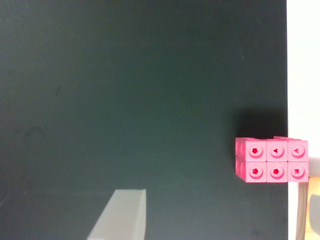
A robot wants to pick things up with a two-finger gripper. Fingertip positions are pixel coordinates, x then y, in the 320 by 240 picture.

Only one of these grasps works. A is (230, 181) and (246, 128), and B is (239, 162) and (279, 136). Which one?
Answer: A

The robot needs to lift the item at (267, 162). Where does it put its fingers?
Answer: [[265, 127], [266, 185]]

